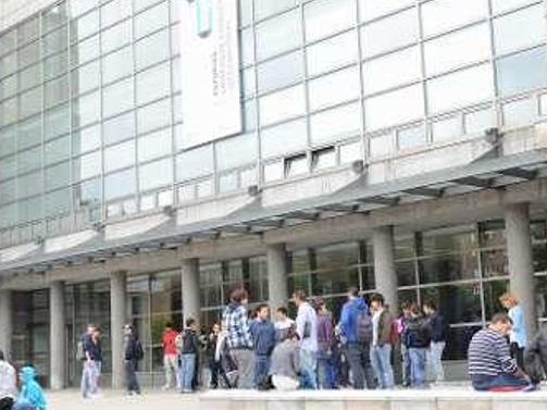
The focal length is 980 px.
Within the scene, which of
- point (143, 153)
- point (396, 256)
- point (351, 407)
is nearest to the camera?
point (351, 407)

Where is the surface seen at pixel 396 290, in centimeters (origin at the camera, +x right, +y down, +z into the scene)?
(279, 195, 2217)

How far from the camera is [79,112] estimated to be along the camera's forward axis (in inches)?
1266

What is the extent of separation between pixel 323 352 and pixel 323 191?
801 cm

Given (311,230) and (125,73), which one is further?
(125,73)

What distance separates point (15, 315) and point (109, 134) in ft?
33.2

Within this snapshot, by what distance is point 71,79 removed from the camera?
32.8 meters

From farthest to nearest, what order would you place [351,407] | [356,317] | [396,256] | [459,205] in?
[396,256] > [459,205] > [356,317] > [351,407]

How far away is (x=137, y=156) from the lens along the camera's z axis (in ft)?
96.1

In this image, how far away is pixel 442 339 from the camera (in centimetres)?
1725

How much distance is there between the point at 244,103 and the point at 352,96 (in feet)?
12.5

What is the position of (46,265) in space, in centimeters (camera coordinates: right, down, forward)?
(-718, 193, 3118)

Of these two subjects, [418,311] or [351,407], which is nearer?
[351,407]

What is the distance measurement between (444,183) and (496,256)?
393 centimetres

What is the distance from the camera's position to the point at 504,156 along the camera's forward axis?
19.1m

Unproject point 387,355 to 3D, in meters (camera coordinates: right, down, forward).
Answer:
(1.83, 2.41, 15.67)

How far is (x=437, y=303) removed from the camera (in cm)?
2312

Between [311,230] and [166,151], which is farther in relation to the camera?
[166,151]

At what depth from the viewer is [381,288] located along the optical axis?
22.1 metres

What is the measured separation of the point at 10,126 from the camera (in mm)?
35612

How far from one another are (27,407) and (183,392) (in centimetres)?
588

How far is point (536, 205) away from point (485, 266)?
8.11 ft

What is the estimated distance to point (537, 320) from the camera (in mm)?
20143
